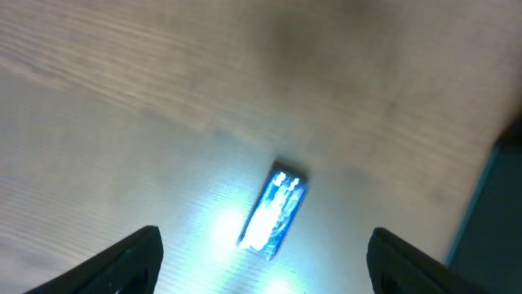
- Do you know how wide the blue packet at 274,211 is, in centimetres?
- 3.8 centimetres.
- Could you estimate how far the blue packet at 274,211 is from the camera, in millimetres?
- 245 millimetres.
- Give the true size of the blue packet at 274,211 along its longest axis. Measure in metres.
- 0.086 metres.
